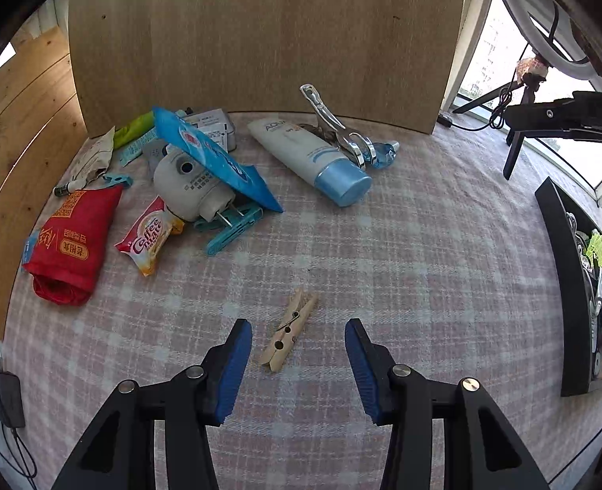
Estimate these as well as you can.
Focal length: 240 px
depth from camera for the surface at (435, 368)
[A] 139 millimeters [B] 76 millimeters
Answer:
A
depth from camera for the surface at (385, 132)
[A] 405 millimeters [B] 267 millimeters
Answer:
B
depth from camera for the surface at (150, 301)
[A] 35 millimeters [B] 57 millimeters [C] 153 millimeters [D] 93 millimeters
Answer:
C
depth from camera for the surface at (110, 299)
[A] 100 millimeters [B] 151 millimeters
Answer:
B
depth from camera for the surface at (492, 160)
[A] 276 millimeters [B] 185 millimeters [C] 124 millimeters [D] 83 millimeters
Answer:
A
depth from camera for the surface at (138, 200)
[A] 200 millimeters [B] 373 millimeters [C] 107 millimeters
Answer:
A
